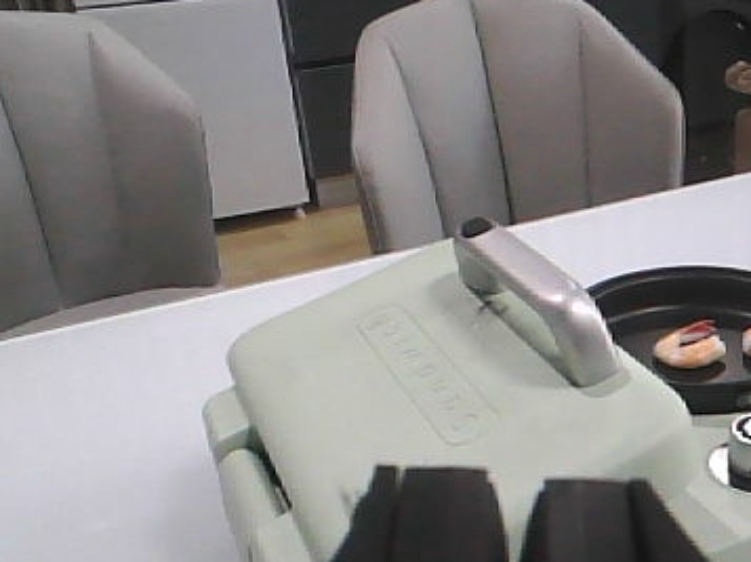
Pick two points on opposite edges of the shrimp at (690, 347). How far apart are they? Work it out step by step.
Physical size ≈ 3.9 cm
Edges: (659, 360), (717, 337)
Size in the image = sqrt((717 - 659)^2 + (360 - 337)^2) = 62 px
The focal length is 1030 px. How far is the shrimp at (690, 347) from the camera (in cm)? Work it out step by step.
Distance = focal length * physical size / size in the image = 1030 * 3.9 / 62 = 64.8 cm
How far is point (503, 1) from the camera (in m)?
1.499
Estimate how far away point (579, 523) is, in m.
0.105
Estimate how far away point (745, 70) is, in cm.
200.8
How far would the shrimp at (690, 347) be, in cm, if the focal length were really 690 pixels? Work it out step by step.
Distance = focal length * physical size / size in the image = 690 * 3.9 / 62 = 43.4 cm
